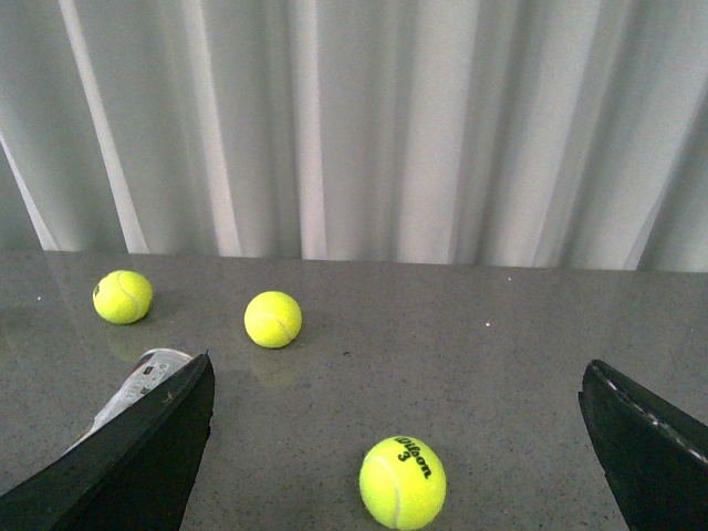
Prompt: teleop check: sideways distance from claw to the ball at (402, 476) (m)?
Response: right: 0.026

Prompt: The ball at (402, 476) relative to the end effector axis, up/down, as seen from the wrist camera (m)?
Response: down: 0.220

Prompt: I'd like the distance from the camera to the ball at (402, 476). Measure in m.
Response: 0.320

